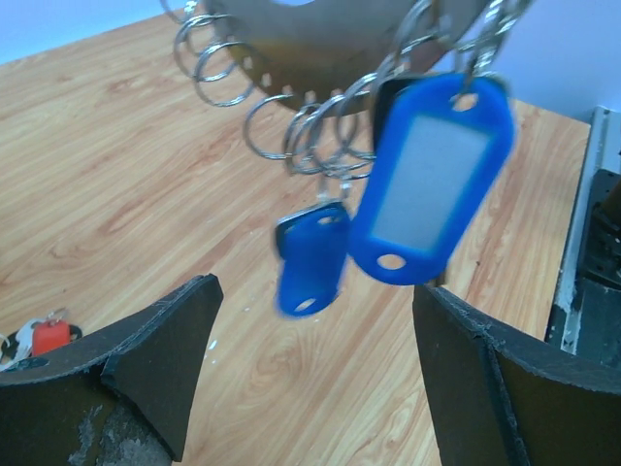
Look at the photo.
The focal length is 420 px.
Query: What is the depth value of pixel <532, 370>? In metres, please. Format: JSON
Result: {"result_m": 0.070}
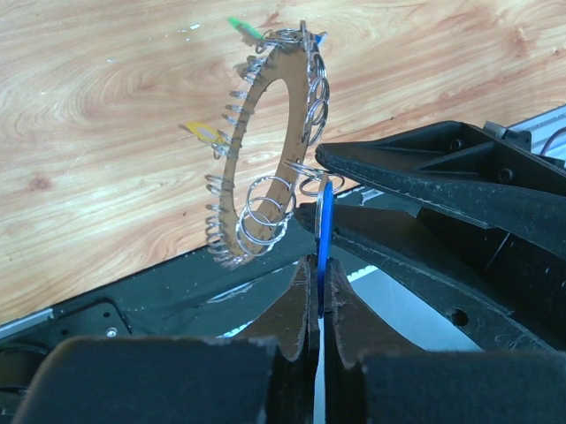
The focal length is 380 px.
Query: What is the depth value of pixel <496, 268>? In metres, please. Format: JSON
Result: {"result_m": 0.162}
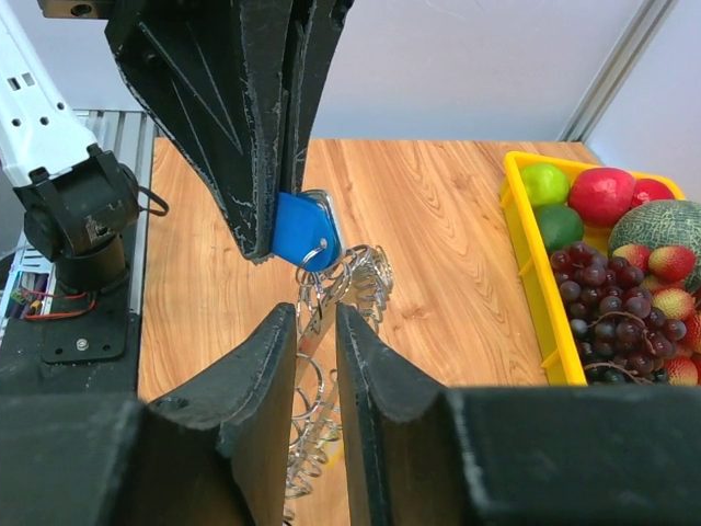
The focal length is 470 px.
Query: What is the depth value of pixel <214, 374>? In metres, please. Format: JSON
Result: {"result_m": 0.089}
